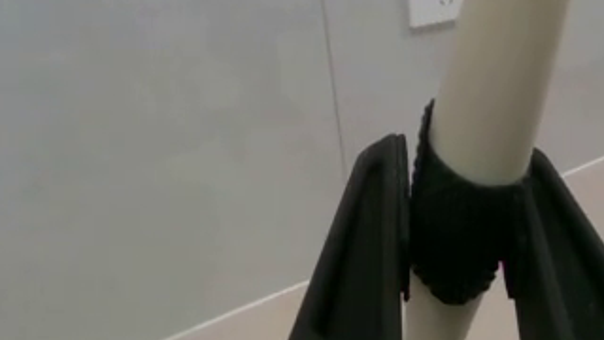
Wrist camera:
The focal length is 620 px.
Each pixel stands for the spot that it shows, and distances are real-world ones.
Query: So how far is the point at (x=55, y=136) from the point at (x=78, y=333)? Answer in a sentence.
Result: The segment joining the point at (x=55, y=136) and the point at (x=78, y=333) has a length of 6.9 in.
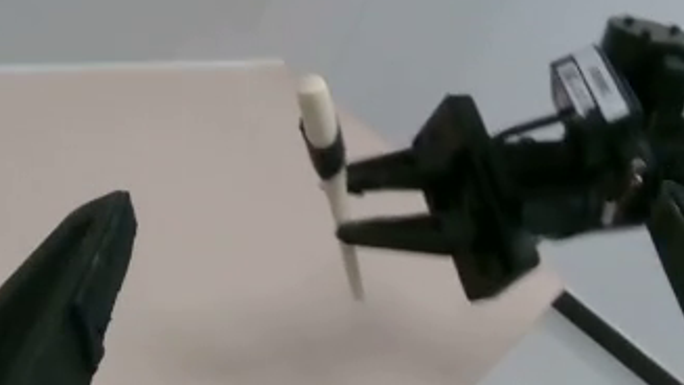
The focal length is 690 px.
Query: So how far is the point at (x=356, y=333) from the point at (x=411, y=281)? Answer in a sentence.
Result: The segment joining the point at (x=356, y=333) and the point at (x=411, y=281) has a length of 6.3 in.
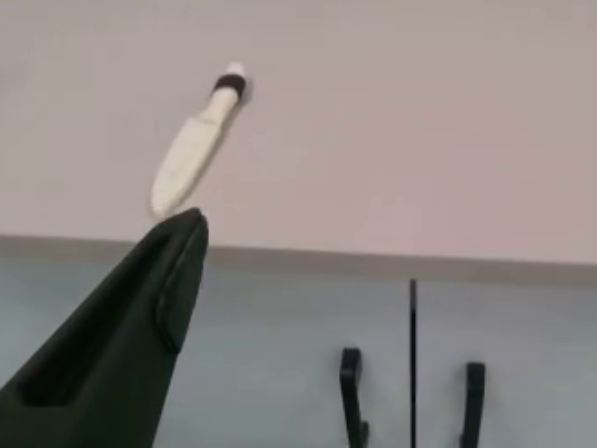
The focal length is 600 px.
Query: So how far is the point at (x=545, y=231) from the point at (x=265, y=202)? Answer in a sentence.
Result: The segment joining the point at (x=545, y=231) and the point at (x=265, y=202) has a length of 6.0 in.
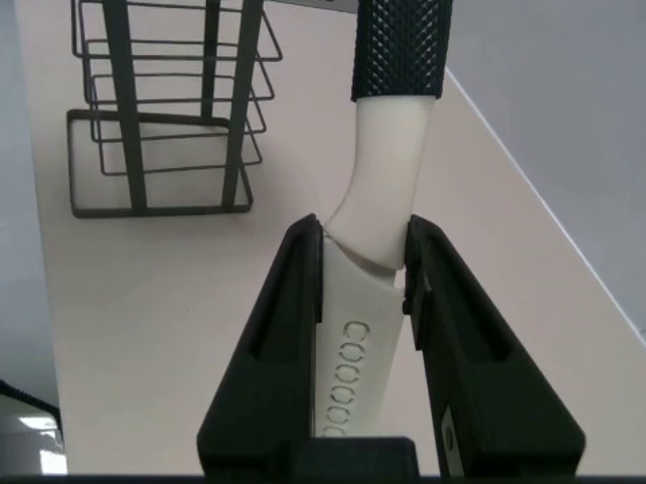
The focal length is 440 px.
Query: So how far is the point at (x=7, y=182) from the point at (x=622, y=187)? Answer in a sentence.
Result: The segment joining the point at (x=7, y=182) and the point at (x=622, y=187) has a length of 49.3 in.
